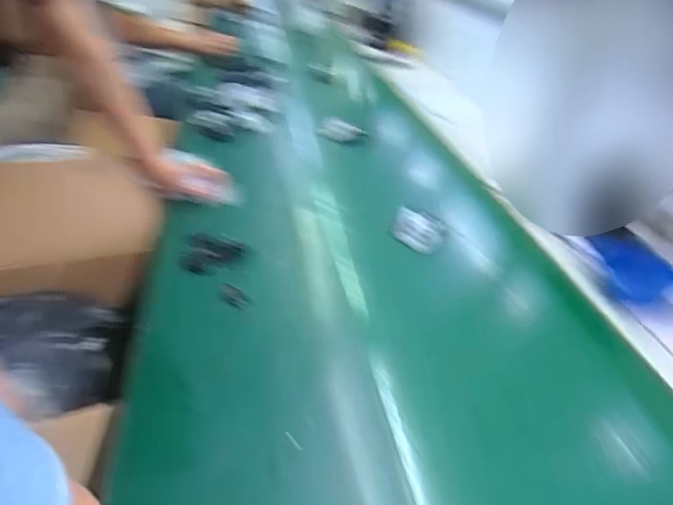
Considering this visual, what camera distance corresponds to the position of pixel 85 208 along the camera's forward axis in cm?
87.9

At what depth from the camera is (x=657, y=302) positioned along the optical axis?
80.0 centimetres

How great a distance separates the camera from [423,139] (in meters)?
1.922

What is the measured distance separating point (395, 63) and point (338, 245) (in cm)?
143.7

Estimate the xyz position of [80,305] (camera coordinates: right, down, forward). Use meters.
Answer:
(-0.487, 0.101, 0.895)

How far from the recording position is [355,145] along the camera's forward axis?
4.086ft

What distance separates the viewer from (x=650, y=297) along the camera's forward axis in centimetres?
80.0

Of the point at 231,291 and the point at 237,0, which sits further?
the point at 237,0

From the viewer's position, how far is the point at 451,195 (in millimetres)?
2129

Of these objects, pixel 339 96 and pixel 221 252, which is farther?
pixel 339 96

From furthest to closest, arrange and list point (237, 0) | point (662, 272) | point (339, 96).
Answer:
point (237, 0) → point (339, 96) → point (662, 272)

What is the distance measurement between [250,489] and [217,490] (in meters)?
0.035

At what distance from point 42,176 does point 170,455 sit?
0.601 meters

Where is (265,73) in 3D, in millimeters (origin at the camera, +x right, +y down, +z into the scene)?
(-239, -602, 1603)

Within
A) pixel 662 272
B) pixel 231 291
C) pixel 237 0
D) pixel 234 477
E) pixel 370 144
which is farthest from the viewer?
pixel 237 0

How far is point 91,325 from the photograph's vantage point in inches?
34.38

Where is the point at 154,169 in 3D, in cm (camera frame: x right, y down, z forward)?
(-36.8, -16.9, 95.7)

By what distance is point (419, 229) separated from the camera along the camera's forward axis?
2.807 feet

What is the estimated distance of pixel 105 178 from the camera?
0.896 meters

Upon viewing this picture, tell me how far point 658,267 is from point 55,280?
1.067m

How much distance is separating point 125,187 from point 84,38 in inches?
10.50

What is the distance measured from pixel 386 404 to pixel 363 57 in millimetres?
1870

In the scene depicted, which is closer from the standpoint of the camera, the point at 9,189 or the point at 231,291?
the point at 231,291
